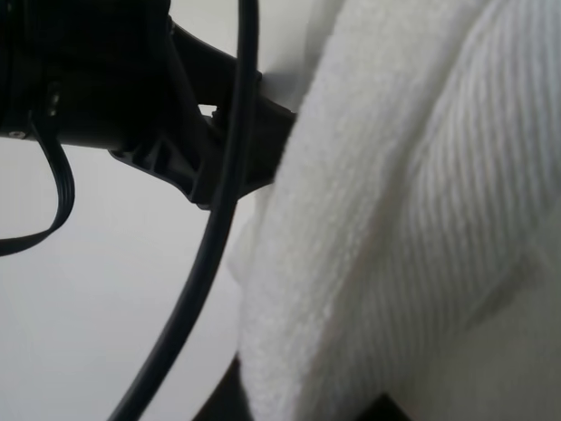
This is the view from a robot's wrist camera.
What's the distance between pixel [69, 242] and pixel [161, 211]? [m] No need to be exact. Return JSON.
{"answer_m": 0.11}
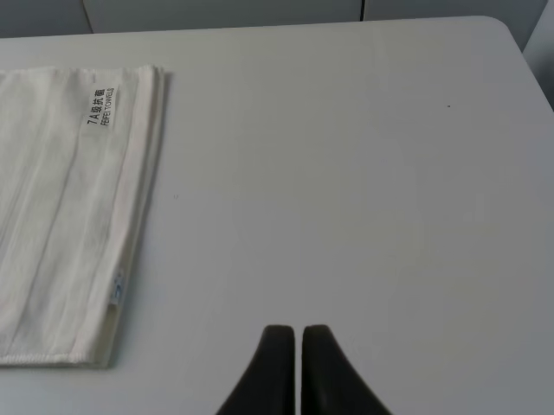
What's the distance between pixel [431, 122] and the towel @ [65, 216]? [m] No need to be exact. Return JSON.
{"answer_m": 0.35}
